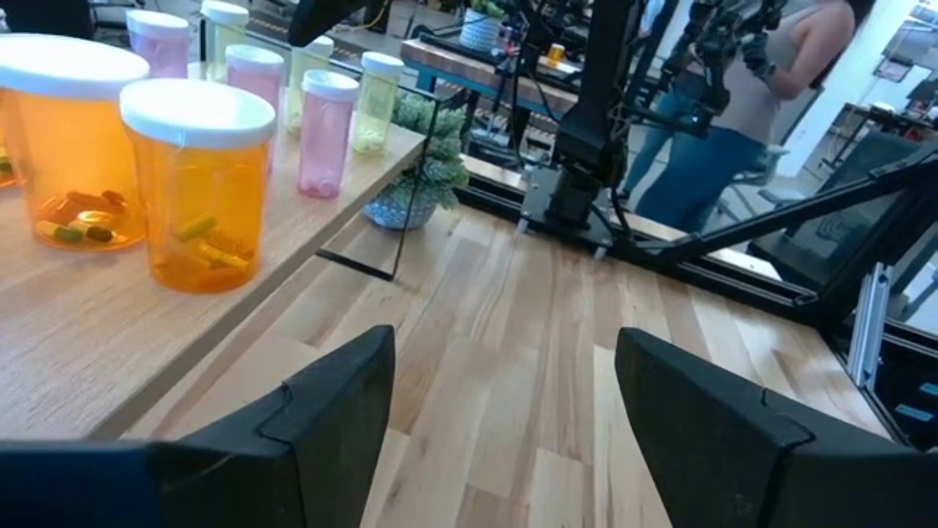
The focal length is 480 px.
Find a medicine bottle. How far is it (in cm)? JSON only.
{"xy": [66, 74], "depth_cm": 14.6}
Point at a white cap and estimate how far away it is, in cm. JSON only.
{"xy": [200, 115], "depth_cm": 14.7}
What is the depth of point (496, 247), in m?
0.579
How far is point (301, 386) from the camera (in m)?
0.074
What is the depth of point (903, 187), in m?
0.526
